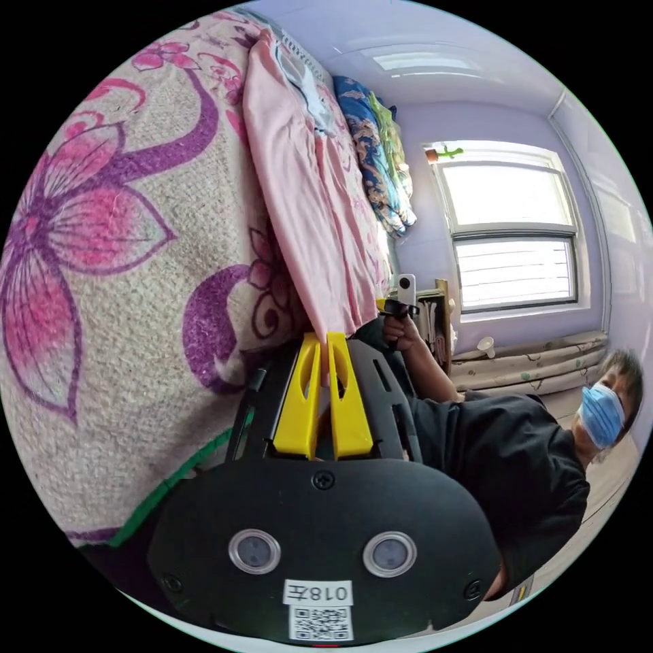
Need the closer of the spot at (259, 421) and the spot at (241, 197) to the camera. The spot at (259, 421)
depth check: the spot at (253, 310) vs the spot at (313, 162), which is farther The spot at (313, 162)
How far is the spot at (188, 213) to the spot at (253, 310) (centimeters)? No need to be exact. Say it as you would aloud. Eight centimetres
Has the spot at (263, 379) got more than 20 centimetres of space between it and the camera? No
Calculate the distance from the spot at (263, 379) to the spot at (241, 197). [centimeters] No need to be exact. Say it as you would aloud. Thirteen centimetres
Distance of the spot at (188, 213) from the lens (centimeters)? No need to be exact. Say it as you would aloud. Seven centimetres
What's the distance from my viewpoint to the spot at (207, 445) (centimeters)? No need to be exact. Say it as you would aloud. Ten centimetres
